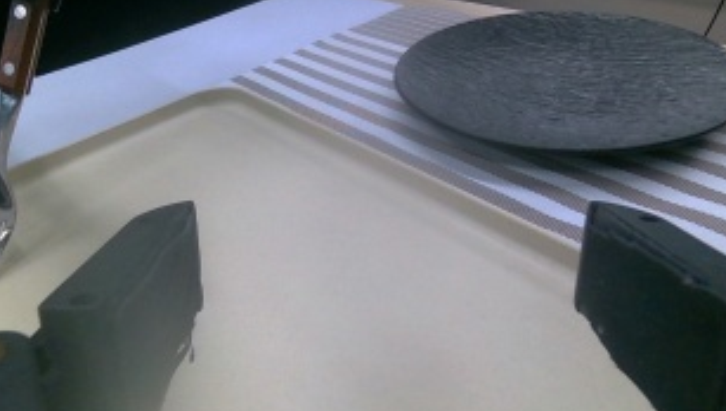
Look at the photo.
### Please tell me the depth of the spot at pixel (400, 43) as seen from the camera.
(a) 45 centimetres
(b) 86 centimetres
(a)

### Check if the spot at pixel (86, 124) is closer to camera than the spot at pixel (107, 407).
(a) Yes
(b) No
(b)

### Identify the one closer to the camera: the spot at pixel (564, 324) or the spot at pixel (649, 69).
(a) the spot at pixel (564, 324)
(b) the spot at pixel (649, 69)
(a)

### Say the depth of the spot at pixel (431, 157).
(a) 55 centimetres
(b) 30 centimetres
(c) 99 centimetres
(b)

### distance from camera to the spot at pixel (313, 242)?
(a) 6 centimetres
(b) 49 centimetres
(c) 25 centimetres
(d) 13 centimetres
(c)

